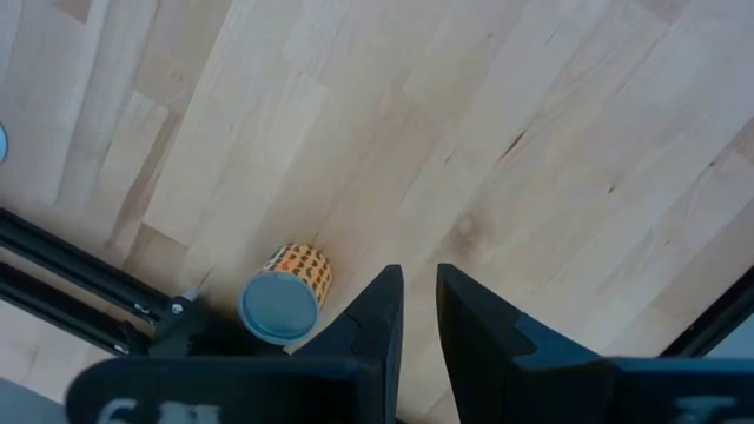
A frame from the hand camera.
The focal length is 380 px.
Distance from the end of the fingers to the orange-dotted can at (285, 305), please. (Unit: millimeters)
213mm
